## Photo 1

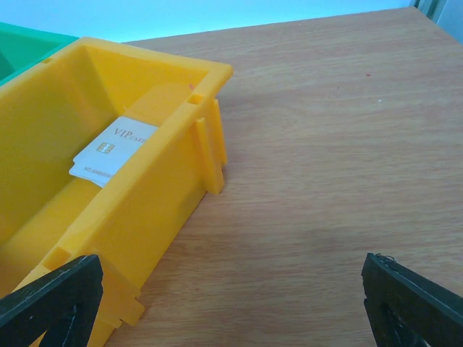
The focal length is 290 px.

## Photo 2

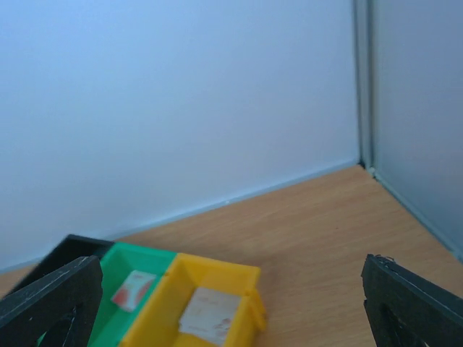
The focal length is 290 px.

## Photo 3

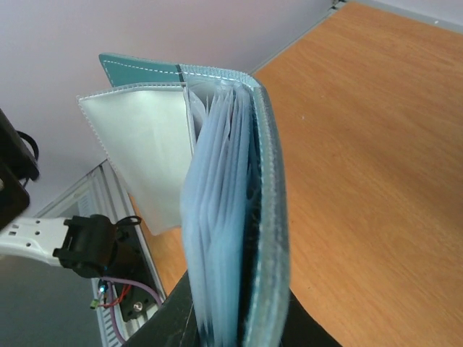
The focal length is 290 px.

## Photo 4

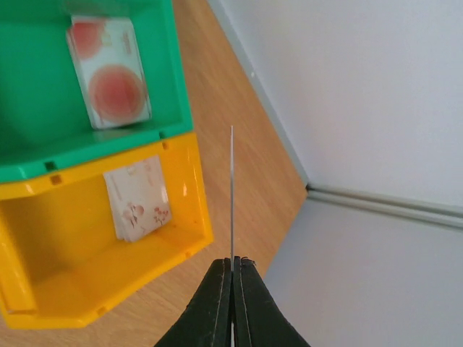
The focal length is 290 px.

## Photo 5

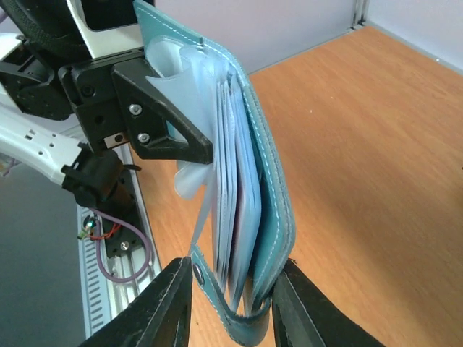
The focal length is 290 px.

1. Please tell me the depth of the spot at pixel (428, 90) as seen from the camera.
approx. 57.9cm
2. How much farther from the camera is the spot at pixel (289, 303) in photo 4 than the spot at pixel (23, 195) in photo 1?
30.9cm
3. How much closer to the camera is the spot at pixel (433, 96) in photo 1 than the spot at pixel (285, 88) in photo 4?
20.6cm
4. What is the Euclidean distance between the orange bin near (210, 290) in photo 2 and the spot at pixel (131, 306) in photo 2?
approx. 11.4cm
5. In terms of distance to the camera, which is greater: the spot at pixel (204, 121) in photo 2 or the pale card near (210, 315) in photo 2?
the spot at pixel (204, 121) in photo 2
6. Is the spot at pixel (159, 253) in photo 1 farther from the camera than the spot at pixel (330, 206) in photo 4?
nope
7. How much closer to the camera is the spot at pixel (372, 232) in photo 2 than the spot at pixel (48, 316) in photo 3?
13.5cm
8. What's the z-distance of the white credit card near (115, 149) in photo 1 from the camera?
approx. 20.6cm
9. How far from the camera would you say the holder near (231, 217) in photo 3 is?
approx. 6.4cm
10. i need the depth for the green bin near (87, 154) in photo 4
approx. 20.5cm
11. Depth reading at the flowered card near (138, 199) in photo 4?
approx. 30.1cm
